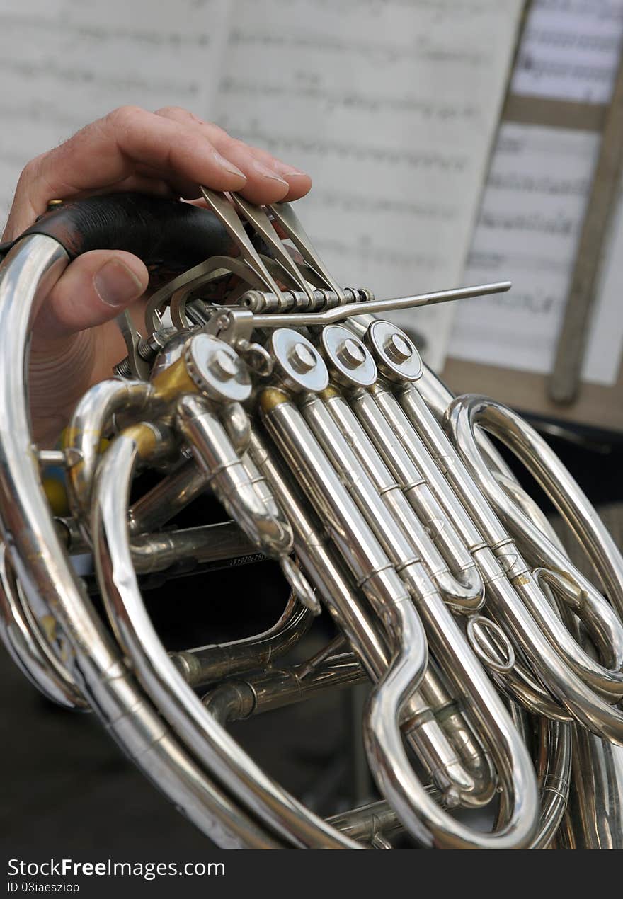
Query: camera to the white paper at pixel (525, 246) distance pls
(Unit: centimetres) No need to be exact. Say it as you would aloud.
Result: seventy centimetres
